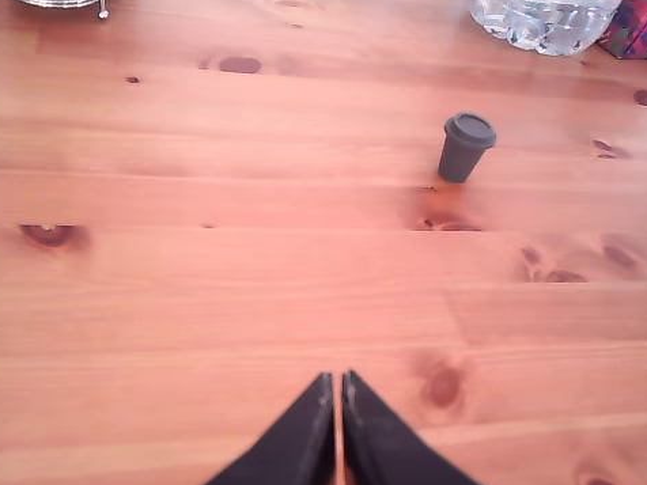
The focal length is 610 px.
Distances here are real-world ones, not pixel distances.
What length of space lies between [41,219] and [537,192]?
1.004 feet

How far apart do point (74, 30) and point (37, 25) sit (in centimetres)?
2.5

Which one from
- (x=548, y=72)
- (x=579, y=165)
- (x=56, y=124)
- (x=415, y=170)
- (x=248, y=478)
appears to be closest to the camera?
(x=248, y=478)

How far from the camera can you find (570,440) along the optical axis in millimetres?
286

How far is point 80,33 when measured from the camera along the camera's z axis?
0.434m

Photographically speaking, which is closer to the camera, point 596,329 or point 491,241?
point 596,329

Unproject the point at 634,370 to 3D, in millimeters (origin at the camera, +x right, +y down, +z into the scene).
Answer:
(162, 67, 325)

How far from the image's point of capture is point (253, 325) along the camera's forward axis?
29.3cm

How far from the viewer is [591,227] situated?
1.316 feet

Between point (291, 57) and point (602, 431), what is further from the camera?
point (291, 57)

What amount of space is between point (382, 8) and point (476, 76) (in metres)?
0.115

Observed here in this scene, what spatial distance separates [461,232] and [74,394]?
0.232 m

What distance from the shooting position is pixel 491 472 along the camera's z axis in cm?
26.6

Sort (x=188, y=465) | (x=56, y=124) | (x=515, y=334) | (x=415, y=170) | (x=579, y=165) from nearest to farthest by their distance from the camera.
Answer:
(x=188, y=465) → (x=515, y=334) → (x=56, y=124) → (x=415, y=170) → (x=579, y=165)

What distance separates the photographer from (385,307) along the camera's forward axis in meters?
0.318

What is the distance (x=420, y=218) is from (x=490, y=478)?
16.0cm

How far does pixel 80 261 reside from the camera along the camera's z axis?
0.980 feet

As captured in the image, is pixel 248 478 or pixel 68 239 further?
pixel 68 239

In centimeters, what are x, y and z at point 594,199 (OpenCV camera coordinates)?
(18.4, -2.9, 42.4)

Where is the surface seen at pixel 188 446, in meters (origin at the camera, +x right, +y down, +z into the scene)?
(-0.055, 0.083, 0.246)

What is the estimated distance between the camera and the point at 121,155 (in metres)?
0.356

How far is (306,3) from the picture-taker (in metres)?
0.536

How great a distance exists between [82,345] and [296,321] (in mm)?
99
